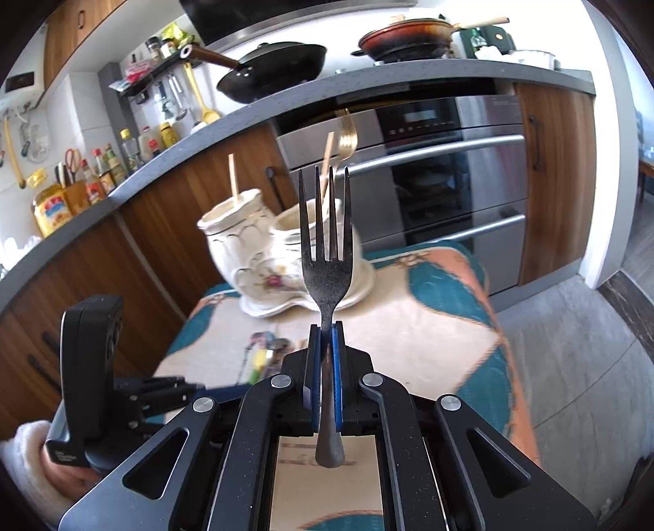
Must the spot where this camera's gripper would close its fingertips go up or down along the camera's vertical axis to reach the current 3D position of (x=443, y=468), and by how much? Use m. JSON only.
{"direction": "down", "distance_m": 0.018}

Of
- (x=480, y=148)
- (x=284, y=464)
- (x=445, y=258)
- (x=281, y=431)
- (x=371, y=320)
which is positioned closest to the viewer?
(x=281, y=431)

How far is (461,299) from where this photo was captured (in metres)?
0.244

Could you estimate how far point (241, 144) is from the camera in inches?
17.43

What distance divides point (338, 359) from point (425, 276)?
23.4cm

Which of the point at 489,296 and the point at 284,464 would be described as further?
the point at 489,296

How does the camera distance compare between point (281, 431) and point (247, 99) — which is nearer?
point (281, 431)

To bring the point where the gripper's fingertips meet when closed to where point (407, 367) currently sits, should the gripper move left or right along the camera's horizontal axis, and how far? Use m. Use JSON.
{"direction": "right", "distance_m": 0.071}

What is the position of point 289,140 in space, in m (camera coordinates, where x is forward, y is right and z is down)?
(0.446, -0.075, -0.255)

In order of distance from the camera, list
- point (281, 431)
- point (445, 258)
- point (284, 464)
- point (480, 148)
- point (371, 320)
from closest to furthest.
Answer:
point (281, 431)
point (284, 464)
point (371, 320)
point (445, 258)
point (480, 148)

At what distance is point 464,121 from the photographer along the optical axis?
42.0 centimetres

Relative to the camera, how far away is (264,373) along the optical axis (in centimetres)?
25.0

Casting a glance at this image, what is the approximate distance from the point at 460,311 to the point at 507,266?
586 millimetres

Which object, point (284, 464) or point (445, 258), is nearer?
point (284, 464)

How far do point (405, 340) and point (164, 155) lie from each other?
0.551 m

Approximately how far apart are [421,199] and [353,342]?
0.404 metres

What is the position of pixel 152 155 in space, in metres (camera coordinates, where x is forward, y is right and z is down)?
(0.768, -0.715, -0.471)

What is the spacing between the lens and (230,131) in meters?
0.402

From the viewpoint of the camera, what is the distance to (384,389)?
73mm

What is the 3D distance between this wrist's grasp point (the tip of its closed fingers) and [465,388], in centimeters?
13.2

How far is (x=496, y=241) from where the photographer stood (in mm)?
585

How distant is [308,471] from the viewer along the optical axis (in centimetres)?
15.1

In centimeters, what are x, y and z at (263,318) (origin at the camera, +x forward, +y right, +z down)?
(33.0, -8.7, 6.6)

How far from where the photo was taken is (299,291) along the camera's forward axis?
0.289 meters

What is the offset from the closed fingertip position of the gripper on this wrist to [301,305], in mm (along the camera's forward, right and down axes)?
(199, -36, 11)

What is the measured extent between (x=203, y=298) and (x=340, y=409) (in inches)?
16.80

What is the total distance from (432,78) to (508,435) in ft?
1.811
